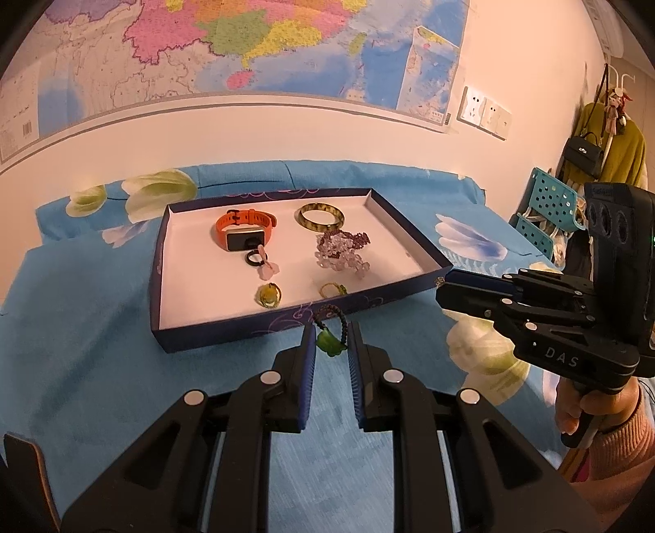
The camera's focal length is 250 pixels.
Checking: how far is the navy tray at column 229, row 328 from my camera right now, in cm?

16.9 cm.

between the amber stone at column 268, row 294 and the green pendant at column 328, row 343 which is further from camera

The amber stone.

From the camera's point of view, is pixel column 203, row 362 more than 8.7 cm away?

Yes.

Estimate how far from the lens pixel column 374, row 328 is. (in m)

0.218 m.

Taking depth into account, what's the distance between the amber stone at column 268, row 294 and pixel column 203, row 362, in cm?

8.1 cm.

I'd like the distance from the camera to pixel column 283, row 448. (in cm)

12.9 cm.

